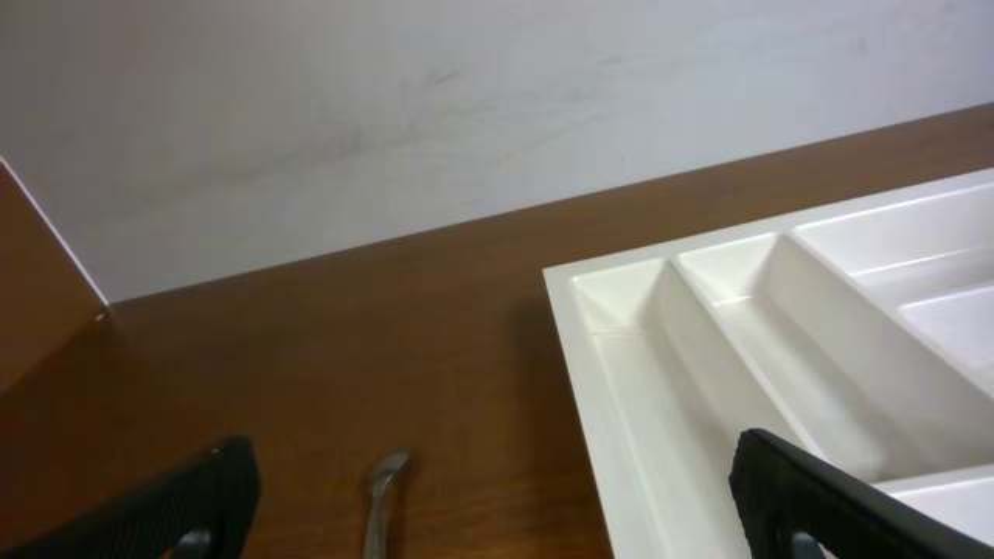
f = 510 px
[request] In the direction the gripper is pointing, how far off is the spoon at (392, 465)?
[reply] 16.3 cm
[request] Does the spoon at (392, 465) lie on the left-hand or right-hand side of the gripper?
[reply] Left
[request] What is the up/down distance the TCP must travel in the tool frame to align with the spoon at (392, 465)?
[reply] Down by 17.2 cm
